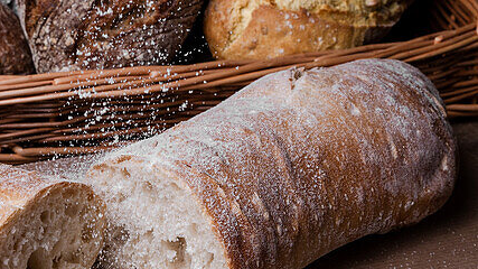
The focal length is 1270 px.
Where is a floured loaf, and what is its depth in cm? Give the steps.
Pixel: (274, 182)
Endpoints: (105, 244), (444, 116)
Span in the image = √((444 - 105)² + (244 - 116)²) = 362 px
Actual span ≈ 17.0 cm
Depth = focal length · actual span / span in the image = 1270 · 17.0 / 362 = 59.6 cm
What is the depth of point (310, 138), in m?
0.606
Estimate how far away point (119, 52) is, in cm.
72.3
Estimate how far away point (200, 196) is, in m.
0.561
